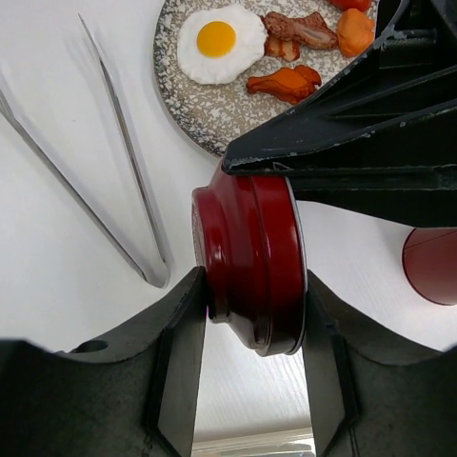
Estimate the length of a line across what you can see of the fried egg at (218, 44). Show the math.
Actual span ≈ 8.7 cm
Edges: (178, 44), (264, 44)
Span in the image = 264 - 178 = 86 px
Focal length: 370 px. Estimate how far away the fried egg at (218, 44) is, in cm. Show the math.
Distance = focal length · actual span / span in the image = 370 · 8.7 / 86 = 37.4 cm
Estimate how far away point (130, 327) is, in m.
0.089
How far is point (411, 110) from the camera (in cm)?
11.9
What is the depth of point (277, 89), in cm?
36.2
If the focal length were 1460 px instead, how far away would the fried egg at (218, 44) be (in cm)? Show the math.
Distance = focal length · actual span / span in the image = 1460 · 8.7 / 86 = 147.7 cm
